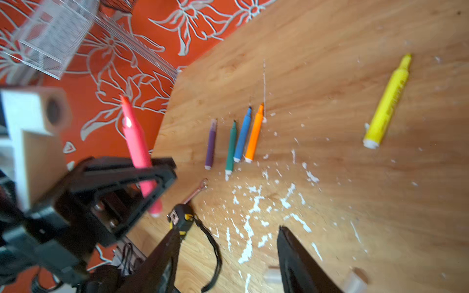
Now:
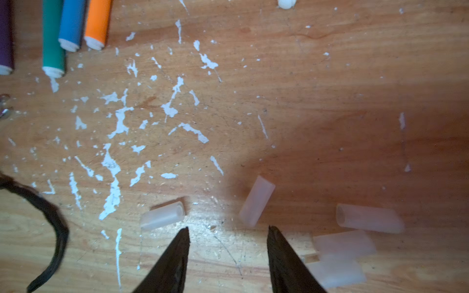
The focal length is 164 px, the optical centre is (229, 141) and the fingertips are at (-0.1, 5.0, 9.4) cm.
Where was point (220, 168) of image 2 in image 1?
[319, 254]
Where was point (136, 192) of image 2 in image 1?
[261, 252]
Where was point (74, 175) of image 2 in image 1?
[229, 229]
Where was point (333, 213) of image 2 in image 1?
out of view
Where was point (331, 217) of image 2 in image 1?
out of view
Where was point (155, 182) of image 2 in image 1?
[273, 249]
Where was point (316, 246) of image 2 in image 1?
out of view
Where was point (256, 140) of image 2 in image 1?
[349, 241]
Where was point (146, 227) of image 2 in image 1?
[266, 280]
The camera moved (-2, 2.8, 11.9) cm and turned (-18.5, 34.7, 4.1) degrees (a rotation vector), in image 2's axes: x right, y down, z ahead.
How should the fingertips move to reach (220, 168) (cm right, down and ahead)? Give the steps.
Same point in image 1: (319, 254)
Lens distortion: small, but non-square pixels can throw off triangulation
Depth by eye ≈ 14.6 cm
Right of the camera ≈ -0.8 cm
Down from the camera ≈ 2.2 cm
Offset = (right, down, depth) - fingertips = (-0.8, 2.2, 14.6) - (-0.1, 5.0, 9.4) = (-0.7, -2.8, 5.2) cm
Between the fingers? no
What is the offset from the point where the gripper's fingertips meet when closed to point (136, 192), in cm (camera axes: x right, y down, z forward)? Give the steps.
Same point in image 1: (261, 252)
Lens distortion: small
Corrected for the turn = (261, 252) rotated by (18.5, -34.7, -4.1) degrees = (165, 191)
Parallax in x = 165 - 136 = 29 px
Pixels from centre = 165 - 229 = -64 px
Depth = (focal length · move right - pixels from centre · move ahead) / parallax = (164 · (-2) - (-64) · 11.9) / 29 = (-328 - (-761.6)) / 29 = 433.6 / 29 = 15.0 cm
Right of the camera ≈ -8.4 cm
Down from the camera ≈ 4.4 cm
Offset = (right, down, depth) - fingertips = (-8.4, 4.4, 15.0) - (-0.1, 5.0, 9.4) = (-8.3, -0.6, 5.6) cm
Between the fingers? no
